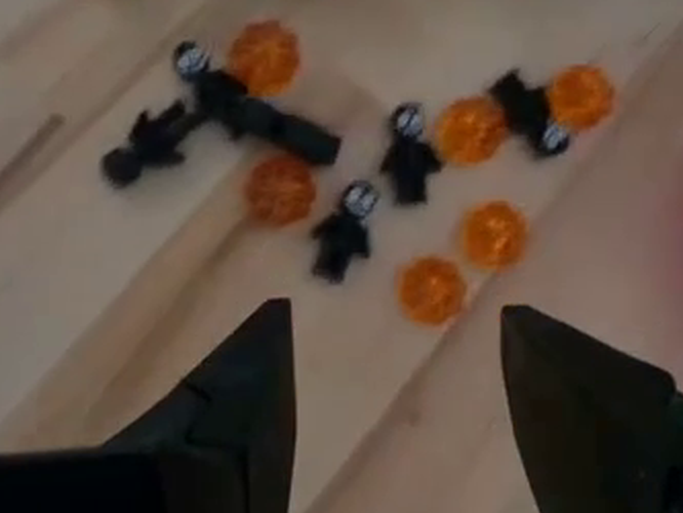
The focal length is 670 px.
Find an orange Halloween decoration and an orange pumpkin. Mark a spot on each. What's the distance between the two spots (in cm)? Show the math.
Orange Halloween decoration: at (263, 66), depth ≈ 22.3 cm
Orange pumpkin: at (279, 183), depth ≈ 22.0 cm
Gap in the image plane ≈ 4.0 cm
Depth gap = 22.3 - 22.0 = 0.3 cm
Total distance = √(gap in the image plane² + depth gap²) = √(4.0² + 0.3²) = 4.0 cm
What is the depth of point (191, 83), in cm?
22.0
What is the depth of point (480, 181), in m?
0.24
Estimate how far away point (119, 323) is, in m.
0.21
